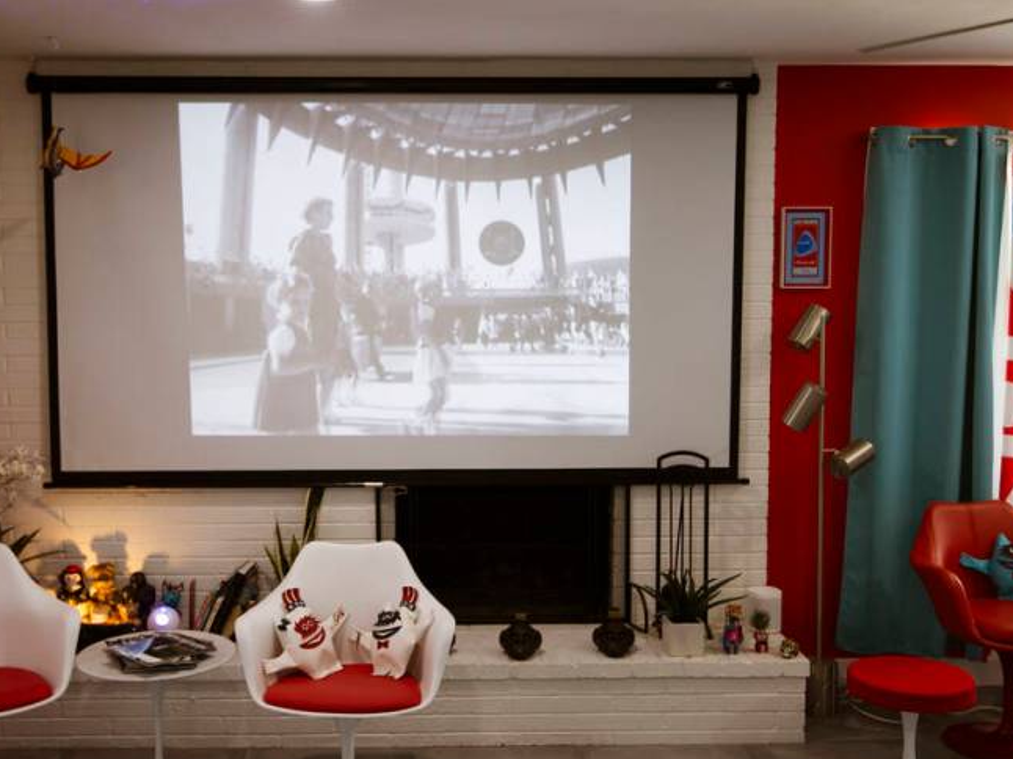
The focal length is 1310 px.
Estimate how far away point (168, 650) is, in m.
4.277
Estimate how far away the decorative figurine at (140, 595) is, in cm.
513.3
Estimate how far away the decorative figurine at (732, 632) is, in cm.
503.1
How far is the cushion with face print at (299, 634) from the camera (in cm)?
426.2
